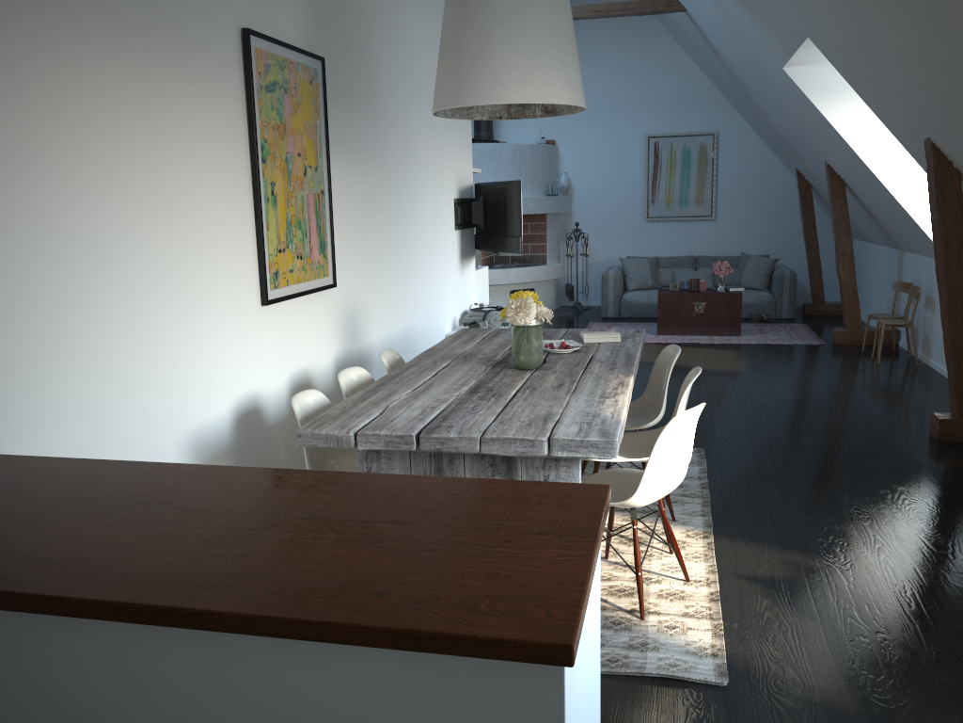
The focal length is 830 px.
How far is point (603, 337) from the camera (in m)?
4.672
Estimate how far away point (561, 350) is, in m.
4.332
